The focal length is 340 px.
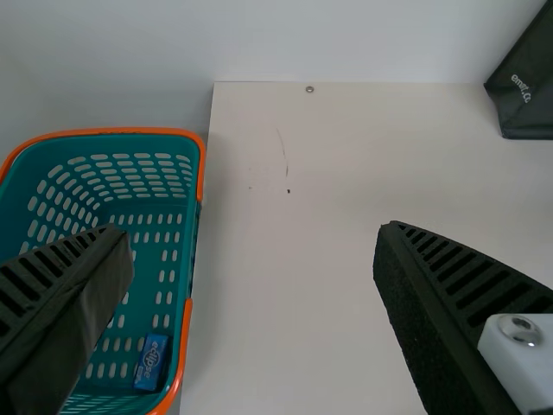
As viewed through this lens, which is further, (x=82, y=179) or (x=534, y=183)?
(x=82, y=179)

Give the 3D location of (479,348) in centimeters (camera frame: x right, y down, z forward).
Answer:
(4.1, 2.9, 6.6)

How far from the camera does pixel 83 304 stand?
8.3cm

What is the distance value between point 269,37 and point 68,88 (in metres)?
0.384

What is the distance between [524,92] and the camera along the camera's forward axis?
506 mm

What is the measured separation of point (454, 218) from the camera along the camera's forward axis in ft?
1.576

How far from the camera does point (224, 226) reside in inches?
18.79

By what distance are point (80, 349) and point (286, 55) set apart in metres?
0.556

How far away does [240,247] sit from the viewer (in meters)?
0.462

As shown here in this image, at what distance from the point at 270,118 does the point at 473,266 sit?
51.0 centimetres

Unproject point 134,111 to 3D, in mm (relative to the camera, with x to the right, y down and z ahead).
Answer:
(-283, -181, 666)

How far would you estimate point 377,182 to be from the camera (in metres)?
0.508

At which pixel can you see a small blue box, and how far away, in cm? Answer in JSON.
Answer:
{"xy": [151, 361], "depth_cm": 50.0}

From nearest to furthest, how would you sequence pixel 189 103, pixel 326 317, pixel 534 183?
pixel 326 317, pixel 534 183, pixel 189 103

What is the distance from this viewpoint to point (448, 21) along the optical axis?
506 mm

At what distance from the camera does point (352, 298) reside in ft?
1.409

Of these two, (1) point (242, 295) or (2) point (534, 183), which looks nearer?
(1) point (242, 295)

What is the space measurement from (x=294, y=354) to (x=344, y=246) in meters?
0.153
